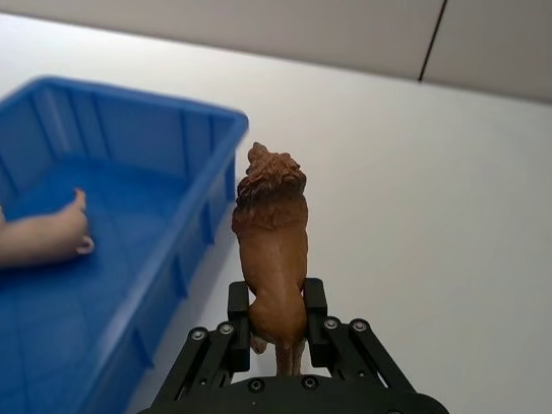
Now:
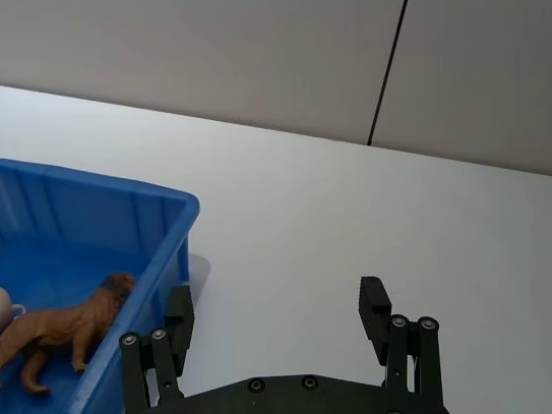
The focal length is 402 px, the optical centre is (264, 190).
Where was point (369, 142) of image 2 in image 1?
[421, 77]
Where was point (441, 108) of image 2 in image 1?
[504, 38]
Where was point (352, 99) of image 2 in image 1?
[404, 29]
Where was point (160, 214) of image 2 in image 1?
[208, 131]
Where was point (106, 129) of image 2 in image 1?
[149, 62]
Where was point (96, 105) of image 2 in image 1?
[138, 39]
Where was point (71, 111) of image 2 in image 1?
[114, 45]
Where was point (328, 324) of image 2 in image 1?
[378, 249]
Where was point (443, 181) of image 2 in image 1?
[501, 116]
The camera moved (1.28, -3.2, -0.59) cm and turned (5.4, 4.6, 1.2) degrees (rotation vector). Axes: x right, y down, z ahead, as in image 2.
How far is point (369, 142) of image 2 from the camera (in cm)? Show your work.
Match in image 1: (421, 77)
Lens distortion: small
With the camera's turn undone = (421, 77) rotated by (-5.4, -4.6, -1.2) degrees = (380, 117)
Disparity in y = 117 - 142 = -25 px
Pixels from centre = 117 - 190 = -73 px
Depth = (focal length × move down - pixels from centre × move ahead) / disparity = (402 × (-3.2) - (-73) × (-0.59)) / (-25) = (-1286.4 - 43.07) / (-25) = -1329.47 / (-25) = 53.2 cm
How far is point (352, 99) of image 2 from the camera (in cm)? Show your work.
Match in image 1: (404, 29)
Lens distortion: small
With the camera's turn undone = (404, 29) rotated by (-5.4, -4.6, -1.2) degrees = (362, 72)
Disparity in y = 72 - 99 = -27 px
Pixels from centre = 72 - 190 = -118 px
Depth = (focal length × move down - pixels from centre × move ahead) / disparity = (402 × (-3.2) - (-118) × (-0.59)) / (-27) = (-1286.4 - 69.62) / (-27) = -1356.02 / (-27) = 50.2 cm
